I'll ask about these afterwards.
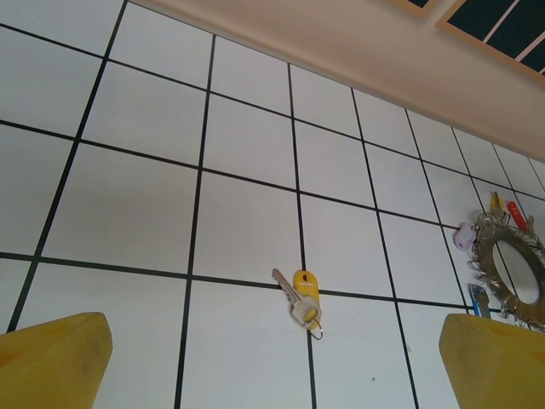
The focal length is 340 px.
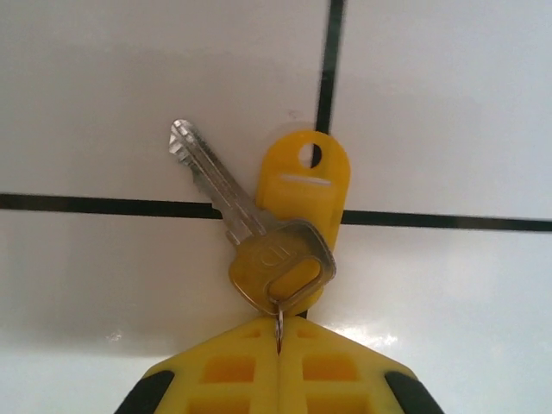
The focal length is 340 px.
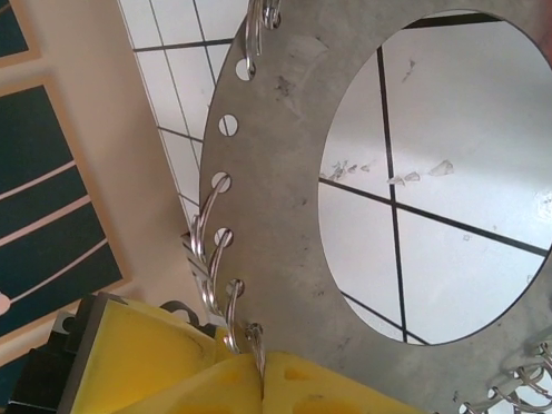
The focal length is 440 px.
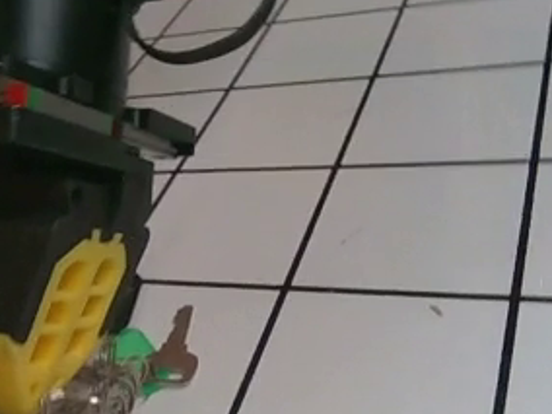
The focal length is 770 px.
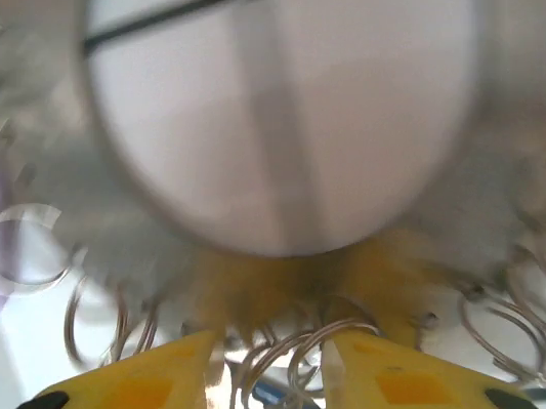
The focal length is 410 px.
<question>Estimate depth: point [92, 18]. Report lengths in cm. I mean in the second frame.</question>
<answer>6.9</answer>
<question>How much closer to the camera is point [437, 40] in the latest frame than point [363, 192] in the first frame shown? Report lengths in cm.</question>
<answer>30.0</answer>
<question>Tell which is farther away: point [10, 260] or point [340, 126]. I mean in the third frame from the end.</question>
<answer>point [10, 260]</answer>
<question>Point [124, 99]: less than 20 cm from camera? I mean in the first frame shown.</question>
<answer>no</answer>
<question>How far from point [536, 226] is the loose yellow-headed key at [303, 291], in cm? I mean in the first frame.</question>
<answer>44.5</answer>
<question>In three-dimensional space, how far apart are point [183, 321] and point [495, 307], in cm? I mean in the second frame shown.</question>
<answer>9.3</answer>
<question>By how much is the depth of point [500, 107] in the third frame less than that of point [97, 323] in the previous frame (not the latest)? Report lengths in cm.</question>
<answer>5.1</answer>
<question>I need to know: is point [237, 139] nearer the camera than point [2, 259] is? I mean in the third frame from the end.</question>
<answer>yes</answer>
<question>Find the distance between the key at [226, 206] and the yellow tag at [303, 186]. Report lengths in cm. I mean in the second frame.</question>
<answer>1.9</answer>
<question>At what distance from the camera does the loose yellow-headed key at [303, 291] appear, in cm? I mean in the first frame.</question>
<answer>28.4</answer>
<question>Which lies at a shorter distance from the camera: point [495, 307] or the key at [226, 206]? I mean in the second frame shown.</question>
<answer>key at [226, 206]</answer>
